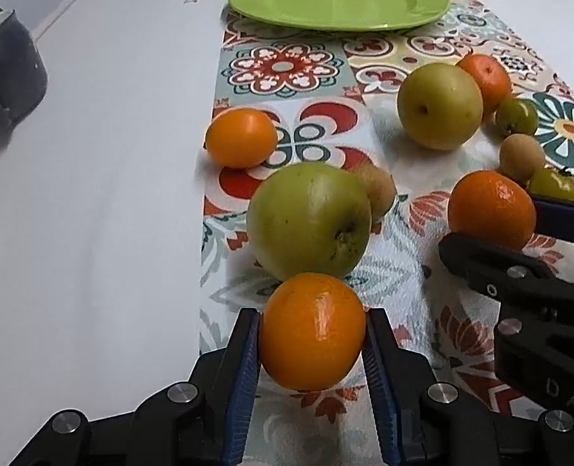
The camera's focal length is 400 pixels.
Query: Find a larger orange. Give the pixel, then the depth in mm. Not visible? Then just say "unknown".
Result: (493, 208), 144 millimeters
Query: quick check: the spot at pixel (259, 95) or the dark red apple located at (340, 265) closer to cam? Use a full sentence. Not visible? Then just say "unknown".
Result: unknown
